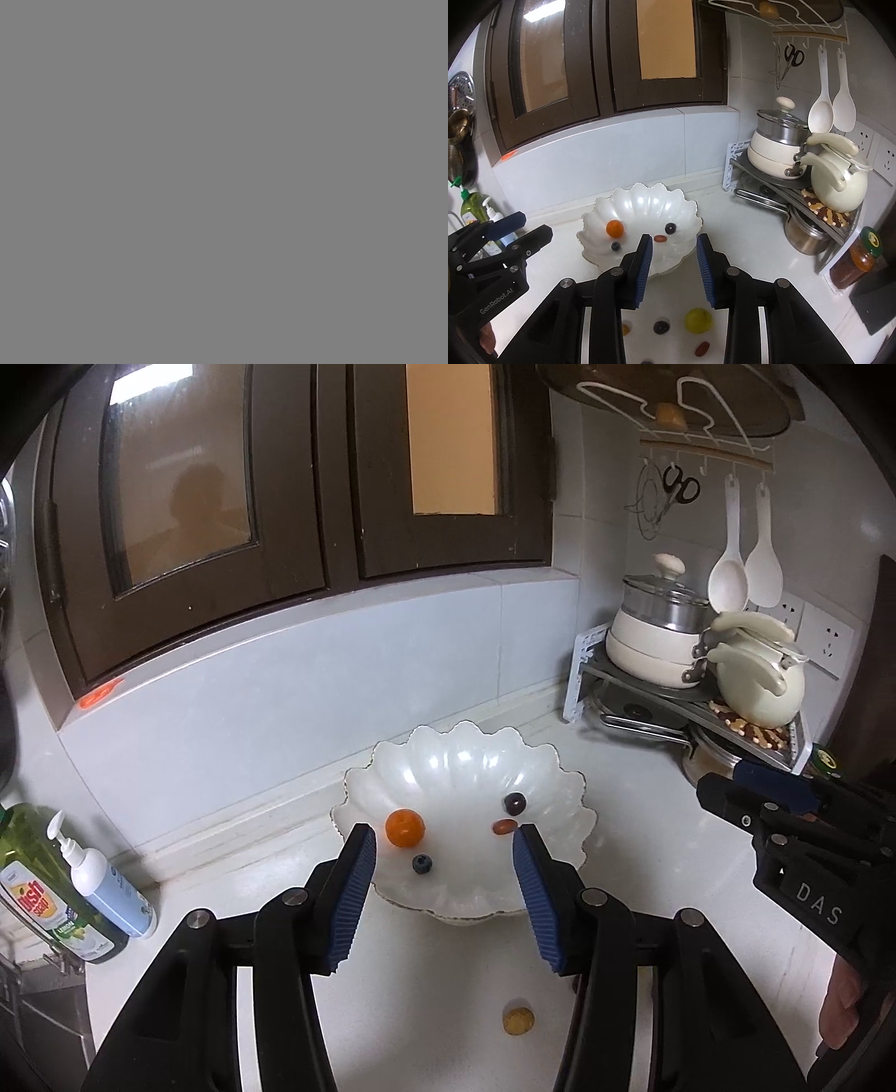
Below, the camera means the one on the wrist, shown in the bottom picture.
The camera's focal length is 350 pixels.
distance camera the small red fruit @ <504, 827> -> 39.3 cm.
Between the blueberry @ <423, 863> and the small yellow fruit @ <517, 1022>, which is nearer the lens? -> The small yellow fruit.
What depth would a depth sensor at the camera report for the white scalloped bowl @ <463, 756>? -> 47.3 cm.
